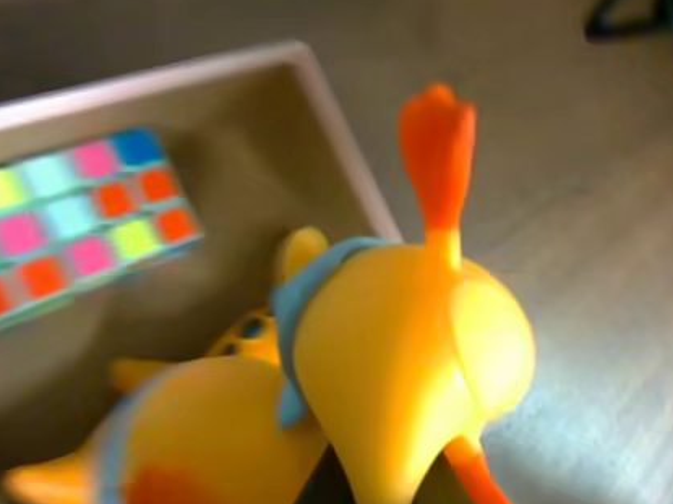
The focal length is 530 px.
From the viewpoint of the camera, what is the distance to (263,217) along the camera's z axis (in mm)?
330

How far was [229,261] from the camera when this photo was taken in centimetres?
31.6

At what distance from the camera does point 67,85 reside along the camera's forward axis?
0.971 ft

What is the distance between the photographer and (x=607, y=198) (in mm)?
502

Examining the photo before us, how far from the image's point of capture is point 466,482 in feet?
0.220

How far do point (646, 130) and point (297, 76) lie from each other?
0.480 metres

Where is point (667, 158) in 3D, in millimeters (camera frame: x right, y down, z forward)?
(382, -109, 572)

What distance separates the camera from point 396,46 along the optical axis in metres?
0.410

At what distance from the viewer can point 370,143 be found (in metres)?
0.380

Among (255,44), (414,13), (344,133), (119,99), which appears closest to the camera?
(119,99)

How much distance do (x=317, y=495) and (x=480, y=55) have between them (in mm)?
458

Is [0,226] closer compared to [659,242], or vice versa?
[0,226]

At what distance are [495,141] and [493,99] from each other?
0.134ft

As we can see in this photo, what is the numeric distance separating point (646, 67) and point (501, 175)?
1.021 feet

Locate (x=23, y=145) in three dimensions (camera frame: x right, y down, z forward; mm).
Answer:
(-122, -42, 218)

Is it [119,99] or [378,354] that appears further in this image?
[119,99]

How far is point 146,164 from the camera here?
0.816 ft

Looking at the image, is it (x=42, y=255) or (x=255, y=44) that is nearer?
(x=42, y=255)

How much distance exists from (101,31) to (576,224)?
0.403 metres

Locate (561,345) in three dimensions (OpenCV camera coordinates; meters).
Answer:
(0.193, 0.080, 0.432)

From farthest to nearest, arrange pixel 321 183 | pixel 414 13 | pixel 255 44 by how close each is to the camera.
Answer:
pixel 414 13
pixel 255 44
pixel 321 183

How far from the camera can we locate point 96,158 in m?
0.240

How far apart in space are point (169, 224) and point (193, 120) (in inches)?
2.55
